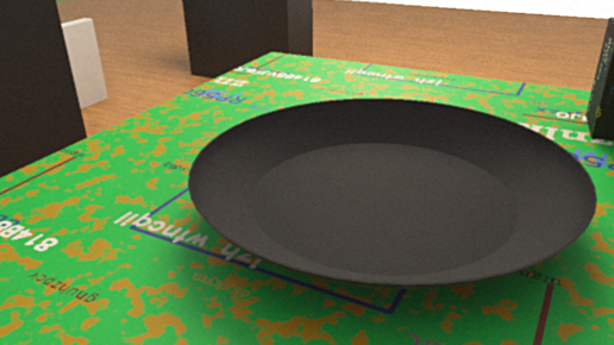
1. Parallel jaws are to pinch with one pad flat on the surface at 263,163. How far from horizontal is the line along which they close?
About 64°
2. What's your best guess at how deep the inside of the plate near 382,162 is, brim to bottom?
About 1.8 cm
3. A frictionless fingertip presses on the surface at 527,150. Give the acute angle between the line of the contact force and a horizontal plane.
About 55°
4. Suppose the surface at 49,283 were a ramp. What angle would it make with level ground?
About 0°
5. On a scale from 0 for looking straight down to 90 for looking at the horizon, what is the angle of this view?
About 63°
